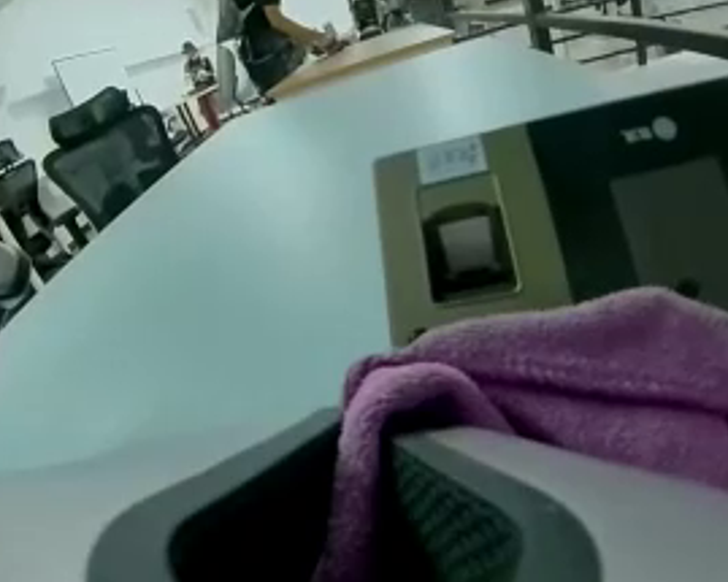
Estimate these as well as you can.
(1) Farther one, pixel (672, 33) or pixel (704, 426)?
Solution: Pixel (672, 33)
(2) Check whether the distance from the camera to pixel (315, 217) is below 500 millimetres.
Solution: Yes
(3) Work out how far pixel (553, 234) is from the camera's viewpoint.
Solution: 133 millimetres
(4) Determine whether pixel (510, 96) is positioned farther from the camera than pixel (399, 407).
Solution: Yes
